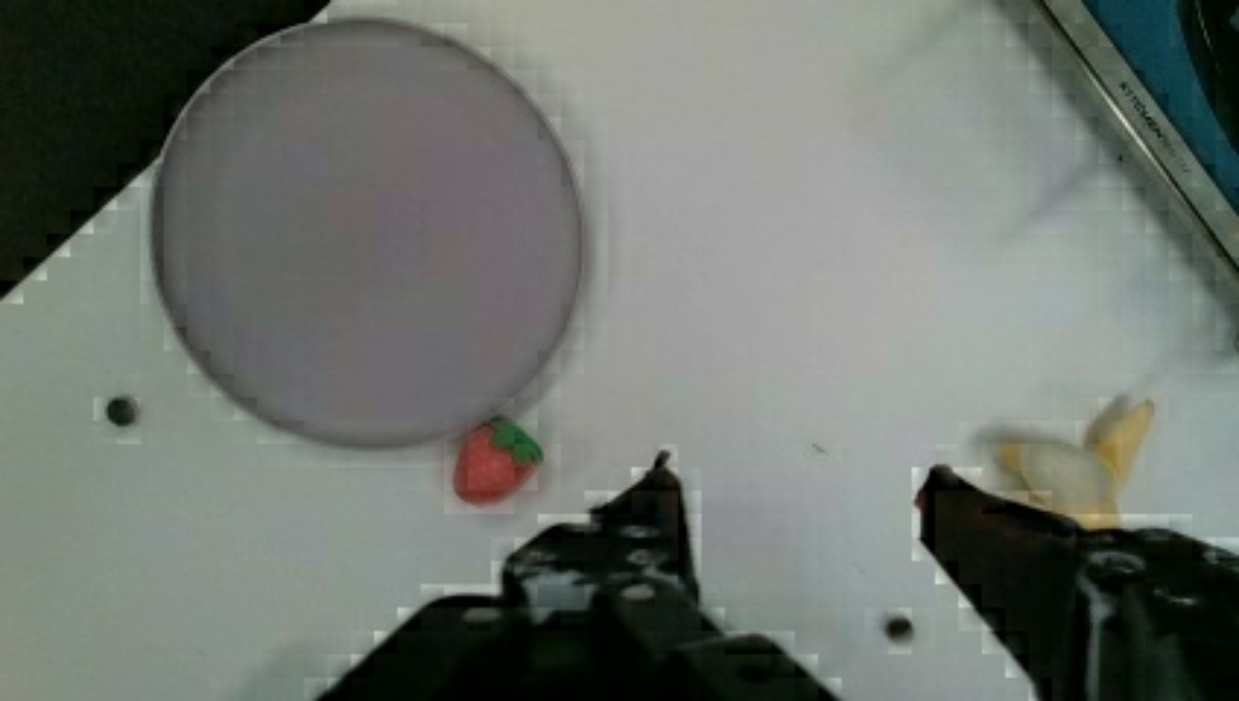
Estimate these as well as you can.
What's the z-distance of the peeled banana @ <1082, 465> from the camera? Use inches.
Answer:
20.6in.
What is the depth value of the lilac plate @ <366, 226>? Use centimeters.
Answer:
Close to 50.3cm.
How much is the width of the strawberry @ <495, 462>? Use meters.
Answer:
I'd put it at 0.053m.
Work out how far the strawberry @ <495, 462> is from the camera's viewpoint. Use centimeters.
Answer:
I'd say 51.7cm.
